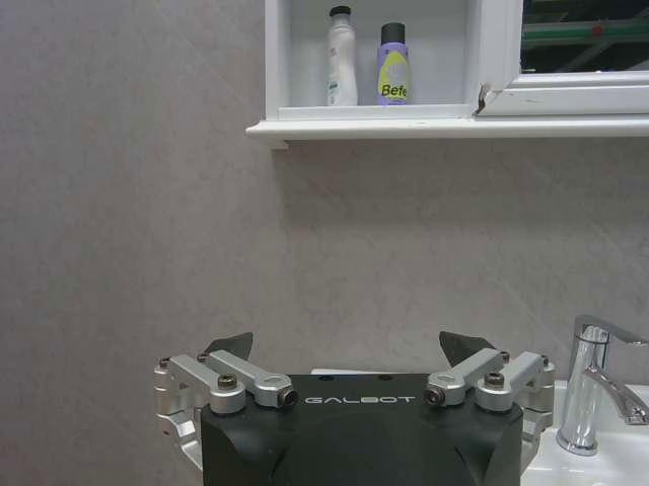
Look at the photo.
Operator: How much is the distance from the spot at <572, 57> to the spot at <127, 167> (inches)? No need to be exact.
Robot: approx. 28 in
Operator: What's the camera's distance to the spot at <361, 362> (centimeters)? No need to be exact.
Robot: approx. 67 cm
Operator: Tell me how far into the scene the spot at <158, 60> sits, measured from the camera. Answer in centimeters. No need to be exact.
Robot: approx. 66 cm
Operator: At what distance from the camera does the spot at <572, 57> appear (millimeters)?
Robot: approx. 528 mm
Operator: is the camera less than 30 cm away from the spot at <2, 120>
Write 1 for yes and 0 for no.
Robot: 0
